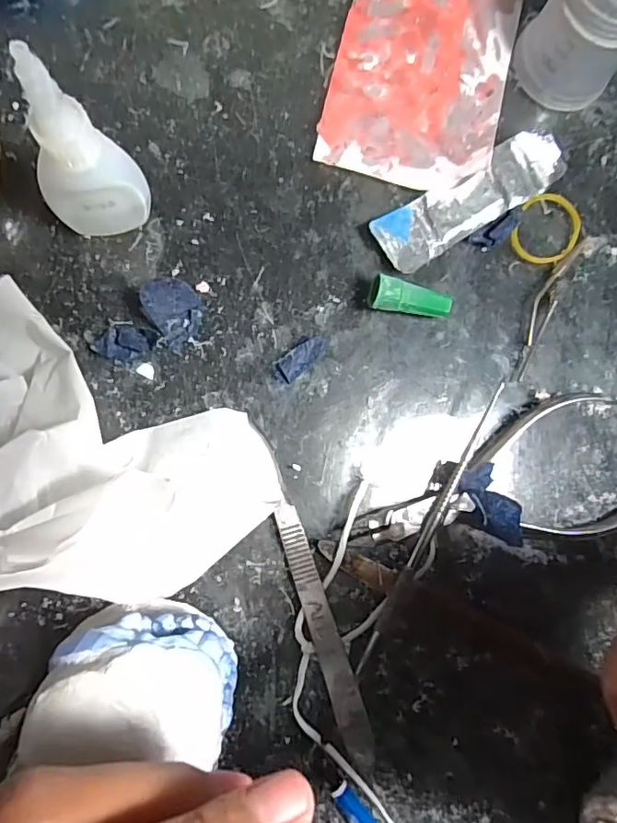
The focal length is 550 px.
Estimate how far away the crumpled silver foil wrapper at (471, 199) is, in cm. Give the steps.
Edge pixels: (383, 254), (559, 148)
Actual size ≈ 8.7 cm
Size in pixels = √((559 − 383)² + (254 − 148)²) = 205 px
Distance = focal length × actual size ÷ size in pixels = 550 × 8.7 ÷ 205 = 23.3 cm
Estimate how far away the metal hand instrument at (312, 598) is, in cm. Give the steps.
Edge pixels: (261, 435), (365, 775)
Actual size ≈ 13.7 cm
Size in pixels = √((365 − 261)² + (775 − 435)²) = 356 px
Distance = focal length × actual size ÷ size in pixels = 550 × 13.7 ÷ 356 = 21.2 cm
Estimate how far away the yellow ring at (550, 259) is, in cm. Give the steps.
Edge pixels: (545, 192), (545, 265)
Actual size ≈ 3.2 cm
Size in pixels = 265 − 192 = 73 px
Distance = focal length × actual size ÷ size in pixels = 550 × 3.2 ÷ 73 = 24.1 cm
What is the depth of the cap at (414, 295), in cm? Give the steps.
Edge pixels: (370, 290), (451, 308)
Actual size ≈ 3.4 cm
Size in pixels = √((451 − 370)² + (308 − 290)²) = 83 px
Distance = focal length × actual size ÷ size in pixels = 550 × 3.4 ÷ 83 = 22.5 cm
